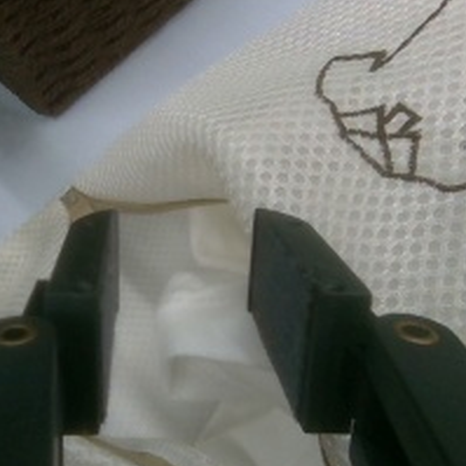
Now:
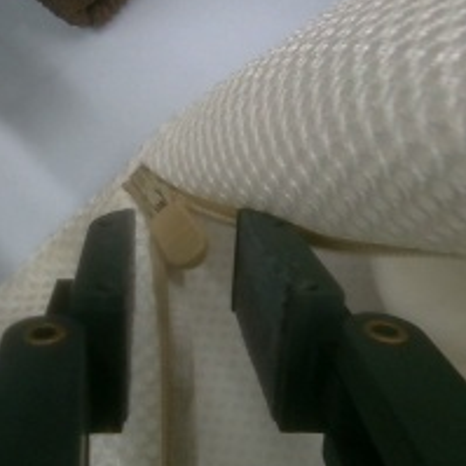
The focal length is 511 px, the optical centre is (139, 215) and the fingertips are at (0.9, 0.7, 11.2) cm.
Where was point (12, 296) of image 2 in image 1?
out of view
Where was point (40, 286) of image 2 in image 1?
[8, 257]
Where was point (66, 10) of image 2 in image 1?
[36, 104]
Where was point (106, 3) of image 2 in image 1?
[61, 102]
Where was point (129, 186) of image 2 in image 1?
[65, 199]
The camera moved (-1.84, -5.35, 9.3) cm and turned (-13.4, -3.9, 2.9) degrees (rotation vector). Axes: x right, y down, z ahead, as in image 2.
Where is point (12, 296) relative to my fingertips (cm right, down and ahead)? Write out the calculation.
Match in image 1: out of view, so can't triangulate
Depth ≈ 14.5 cm
Right of the camera = (x - centre x) * depth / focal length = (12 - 139) * 14.5 / 511 = -3.6 cm
Down from the camera = (y - centre y) * depth / focal length = (296 - 215) * 14.5 / 511 = 2.3 cm
Offset = (right, down, depth) - fingertips = (-3.6, 2.3, 14.5) - (0.9, 0.7, 11.2) = (-4.5, 1.6, 3.3) cm
Between the fingers? no
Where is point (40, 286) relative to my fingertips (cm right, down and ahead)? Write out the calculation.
Match in image 1: (8, 257)
Lens distortion: small
Without the rotation = (8, 257) rotated by (13.4, 3.9, -2.9) degrees = (43, 143)
Shift in y = 143 - 286 = -143 px
Pixels from centre = 143 - 215 = -72 px
Depth = (focal length * move down - pixels from centre * move ahead) / shift = (511 * (-5.35) - (-72) * 9.3) / (-143) = (-2733.85 - (-669.6)) / (-143) = -2064.25 / (-143) = 14.4 cm
Right of the camera = (x - centre x) * depth / focal length = (40 - 139) * 14.4 / 511 = -2.8 cm
Down from the camera = (y - centre y) * depth / focal length = (286 - 215) * 14.4 / 511 = 2.0 cm
Offset = (right, down, depth) - fingertips = (-2.8, 2.0, 14.4) - (0.9, 0.7, 11.2) = (-3.7, 1.3, 3.2) cm
Between the fingers? no
